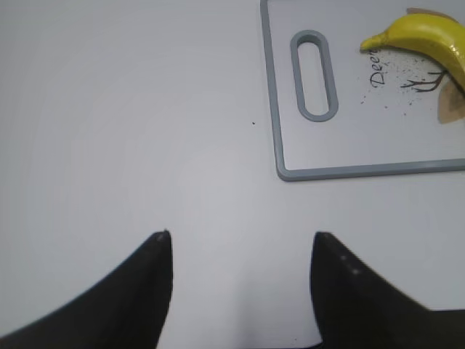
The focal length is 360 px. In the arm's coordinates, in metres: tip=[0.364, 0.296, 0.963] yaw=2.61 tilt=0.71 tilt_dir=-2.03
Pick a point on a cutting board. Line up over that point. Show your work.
Cutting board: pixel (349, 171)
Spot straight below the gripper: (251, 281)
Error right in the picture ~ 0.093 m
Error up in the picture ~ 0.099 m
Picture right, in the arm's axes = (cos(yaw), sin(yaw)) = (cos(2.61), sin(2.61)) = (-0.862, 0.507)
Picture up, in the arm's axes = (-sin(yaw), cos(yaw)) = (-0.507, -0.862)
Move = error right * picture right + error up * picture up = 0.093 * (-0.862, 0.507) + 0.099 * (-0.507, -0.862) = (-0.130, -0.038) m
New position = tip + move = (0.364, 0.296) + (-0.130, -0.038) = (0.234, 0.258) m
Distance to move = sqrt((-0.130)**2 + (-0.038)**2) = 0.135 m
Lined up before the move (within 0.02 m)? 0.135 >= 0.02, so no
